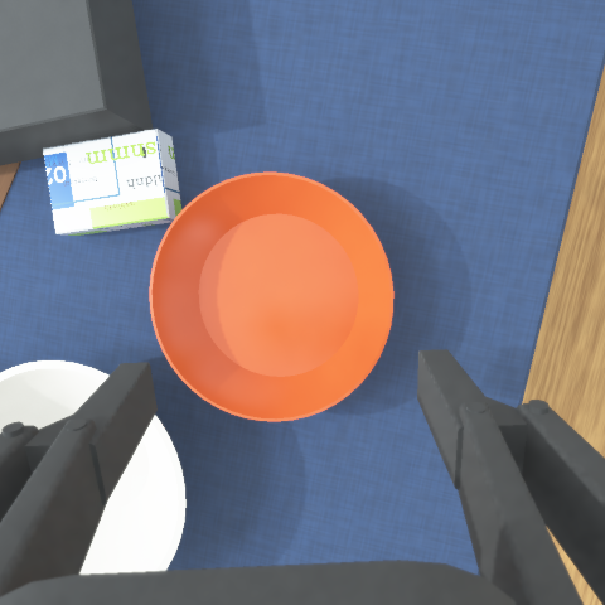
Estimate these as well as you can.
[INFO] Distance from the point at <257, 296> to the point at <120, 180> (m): 0.083
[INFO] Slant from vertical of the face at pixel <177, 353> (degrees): 34
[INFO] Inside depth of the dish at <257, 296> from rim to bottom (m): 0.019
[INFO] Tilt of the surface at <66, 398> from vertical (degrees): 45
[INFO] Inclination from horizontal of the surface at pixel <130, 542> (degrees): 46
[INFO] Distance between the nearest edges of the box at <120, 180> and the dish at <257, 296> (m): 0.009
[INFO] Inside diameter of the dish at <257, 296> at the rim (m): 0.107
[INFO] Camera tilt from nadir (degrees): 11
